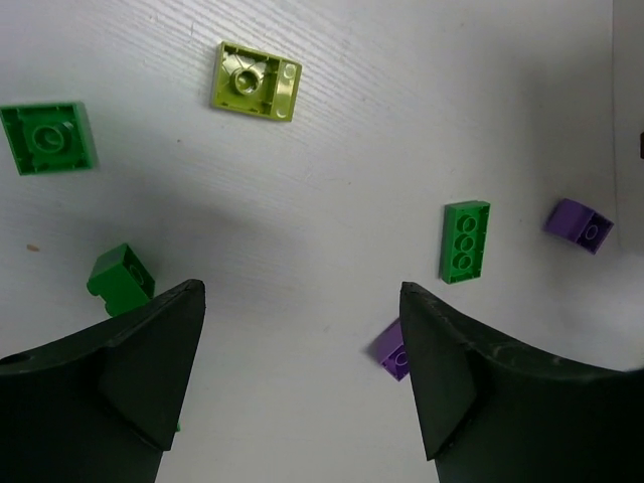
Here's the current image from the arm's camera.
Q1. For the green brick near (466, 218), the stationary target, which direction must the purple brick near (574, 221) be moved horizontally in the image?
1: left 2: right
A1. 1

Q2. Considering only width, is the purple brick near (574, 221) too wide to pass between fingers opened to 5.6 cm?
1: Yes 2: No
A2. 2

